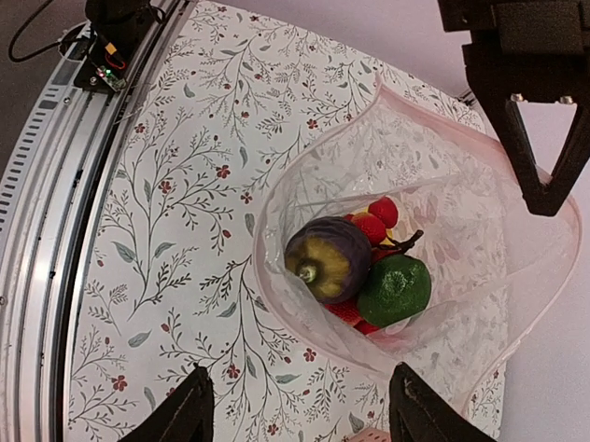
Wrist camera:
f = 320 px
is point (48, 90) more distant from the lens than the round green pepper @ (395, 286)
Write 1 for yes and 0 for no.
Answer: 1
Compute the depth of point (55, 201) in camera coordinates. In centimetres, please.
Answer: I'd estimate 30.8 centimetres.
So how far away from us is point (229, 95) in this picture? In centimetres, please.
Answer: 43.5 centimetres or so.
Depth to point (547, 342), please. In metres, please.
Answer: Around 0.425 metres.
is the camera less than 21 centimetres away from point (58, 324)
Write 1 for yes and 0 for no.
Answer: 0
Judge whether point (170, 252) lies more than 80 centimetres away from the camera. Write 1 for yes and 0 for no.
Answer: 0
